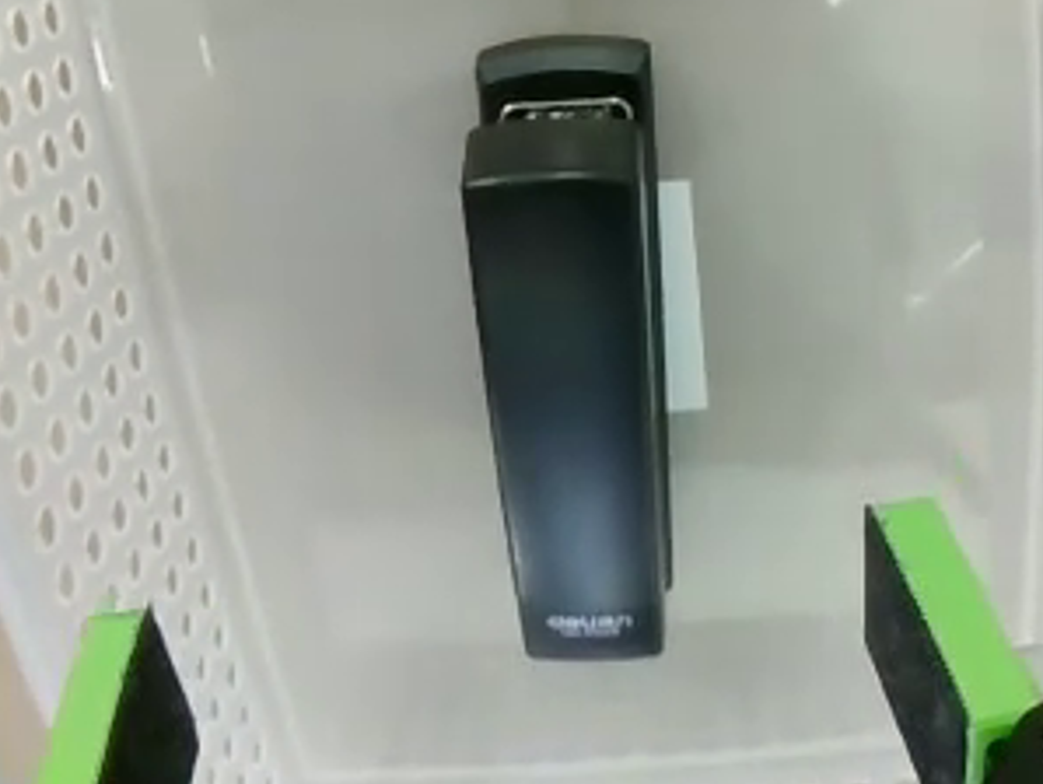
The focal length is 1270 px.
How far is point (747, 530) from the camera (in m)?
0.268
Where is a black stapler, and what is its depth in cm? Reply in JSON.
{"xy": [572, 379], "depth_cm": 20.5}
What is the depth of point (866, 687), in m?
0.280
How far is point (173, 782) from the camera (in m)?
0.135
